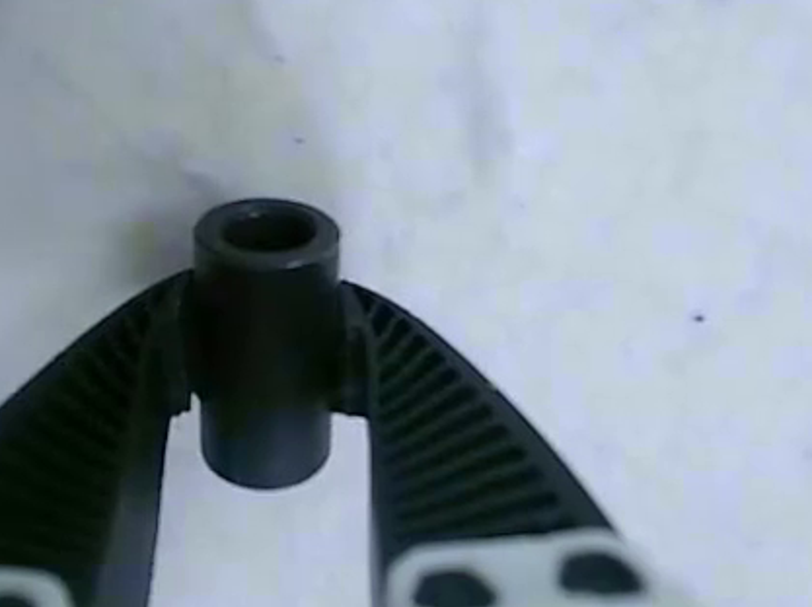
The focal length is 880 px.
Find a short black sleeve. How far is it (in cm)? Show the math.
Location: (265, 395)
Edges: (251, 487), (279, 198)
Apparent span = √((279 − 251)² + (487 − 198)²) = 290 px
True span ≈ 4.2 cm
Distance from the camera = focal length × true span ÷ apparent span = 880 × 4.2 ÷ 290 = 12.7 cm
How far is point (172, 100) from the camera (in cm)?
12.5
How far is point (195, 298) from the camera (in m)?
0.120
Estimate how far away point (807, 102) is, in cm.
12.7
